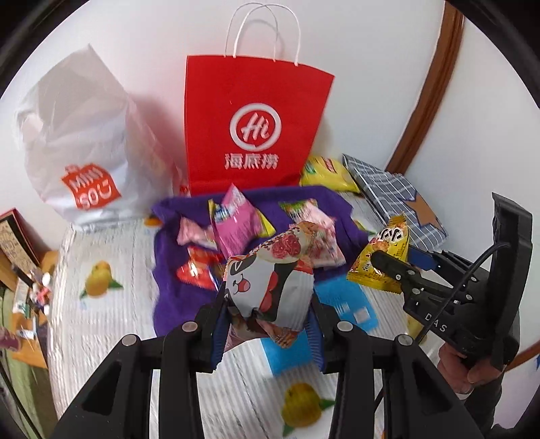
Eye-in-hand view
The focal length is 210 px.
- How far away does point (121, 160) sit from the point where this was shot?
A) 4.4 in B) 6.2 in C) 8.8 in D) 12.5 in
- C)
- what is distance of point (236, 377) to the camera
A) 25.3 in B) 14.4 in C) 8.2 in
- C)
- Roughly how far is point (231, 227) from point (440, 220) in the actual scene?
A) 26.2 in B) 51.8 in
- A)
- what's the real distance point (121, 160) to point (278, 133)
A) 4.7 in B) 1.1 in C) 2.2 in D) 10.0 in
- D)
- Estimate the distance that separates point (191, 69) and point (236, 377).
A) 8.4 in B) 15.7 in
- B)
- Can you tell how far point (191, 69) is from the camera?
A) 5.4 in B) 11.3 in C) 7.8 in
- C)
